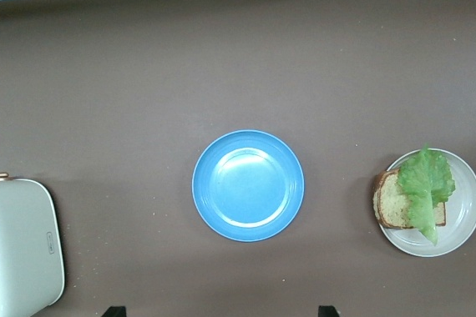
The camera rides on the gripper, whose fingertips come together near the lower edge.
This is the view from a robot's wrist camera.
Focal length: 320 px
The forward distance from the fingertips along the approach axis to the blue plate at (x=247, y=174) is 433mm.
The forward distance from the fingertips along the approach axis to the toaster is 295mm.
The lateral shift required before the jaws line up with the blue plate is 16mm right.
Relative to the end effector, the toaster falls on the left.
In the wrist camera image, pointing straight at the blue plate requires the gripper to move up.
